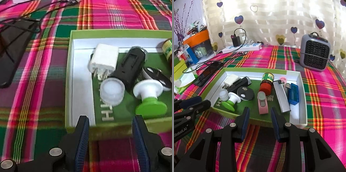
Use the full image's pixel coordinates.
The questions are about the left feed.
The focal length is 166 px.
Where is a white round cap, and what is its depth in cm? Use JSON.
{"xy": [112, 88], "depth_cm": 17.9}
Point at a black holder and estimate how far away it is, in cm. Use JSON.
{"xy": [131, 67], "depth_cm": 19.8}
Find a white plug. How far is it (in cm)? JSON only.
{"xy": [104, 57], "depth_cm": 20.9}
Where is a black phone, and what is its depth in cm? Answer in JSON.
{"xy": [2, 56], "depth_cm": 21.9}
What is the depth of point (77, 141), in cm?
8.8
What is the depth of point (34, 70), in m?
0.216
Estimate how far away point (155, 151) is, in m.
0.077
